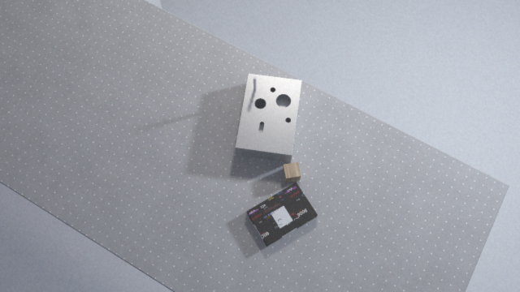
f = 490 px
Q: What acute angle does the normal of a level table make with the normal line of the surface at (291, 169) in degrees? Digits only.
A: 0
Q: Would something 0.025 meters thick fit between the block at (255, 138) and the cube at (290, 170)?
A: No.
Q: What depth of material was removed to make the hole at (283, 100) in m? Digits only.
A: 0.021
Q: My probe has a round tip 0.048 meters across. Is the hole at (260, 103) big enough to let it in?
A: No.
